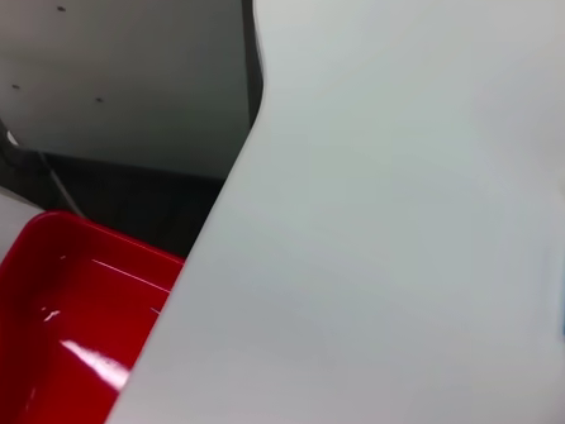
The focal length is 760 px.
what depth is the point at column 34, row 252 at
Round it. 74 cm.
what depth is the point at column 209, row 147 at
Round it. 99 cm.
what depth is the point at column 488, row 362 at
Round it. 23 cm.
what depth is the point at column 392, row 18 at
Round it. 27 cm.
